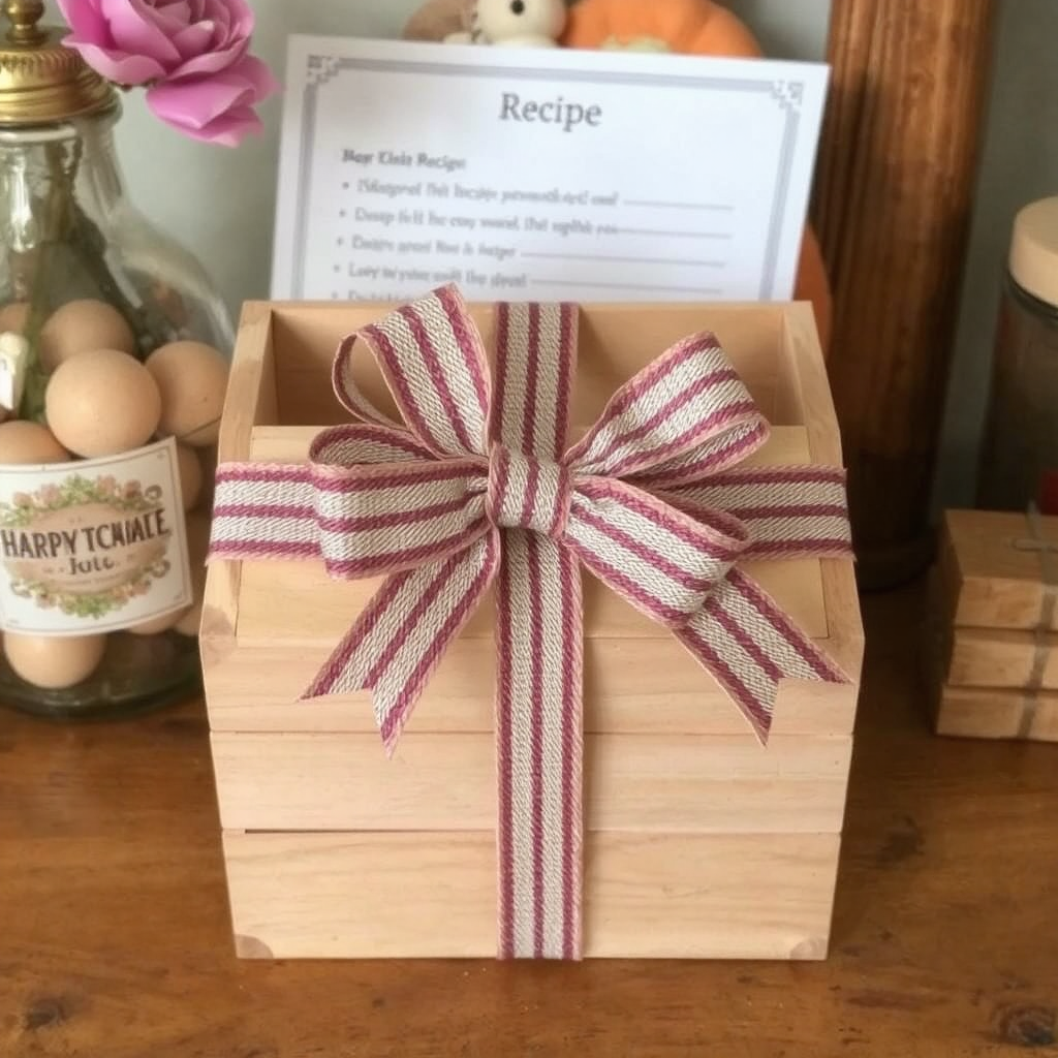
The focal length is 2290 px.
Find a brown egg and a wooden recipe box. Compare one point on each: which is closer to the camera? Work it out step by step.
Brown egg: at (101, 403), depth ≈ 70.7 cm
Wooden recipe box: at (642, 706), depth ≈ 63.6 cm
Compare the depths: 63.6 < 70.7
Answer: wooden recipe box
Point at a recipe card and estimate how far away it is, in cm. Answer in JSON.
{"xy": [542, 173], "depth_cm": 76.9}
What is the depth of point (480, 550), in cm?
62.6
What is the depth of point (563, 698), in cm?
62.9
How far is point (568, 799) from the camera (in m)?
0.65
